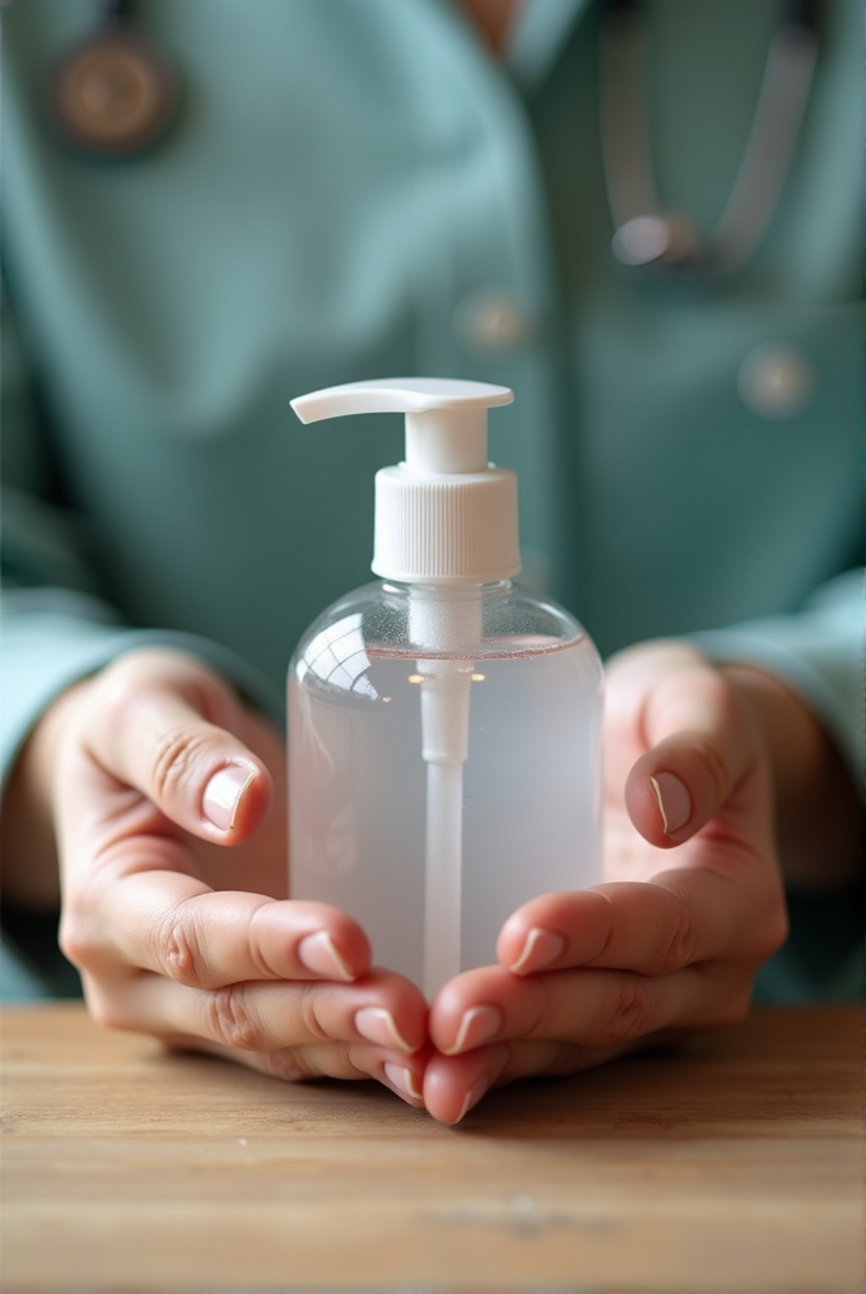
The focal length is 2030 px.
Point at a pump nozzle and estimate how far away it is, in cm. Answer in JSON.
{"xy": [447, 627], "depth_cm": 45.5}
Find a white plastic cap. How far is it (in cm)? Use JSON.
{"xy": [434, 479], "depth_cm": 44.8}
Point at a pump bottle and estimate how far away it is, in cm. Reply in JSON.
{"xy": [440, 704], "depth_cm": 45.1}
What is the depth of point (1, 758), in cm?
58.7
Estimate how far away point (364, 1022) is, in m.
0.421
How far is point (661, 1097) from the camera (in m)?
0.454
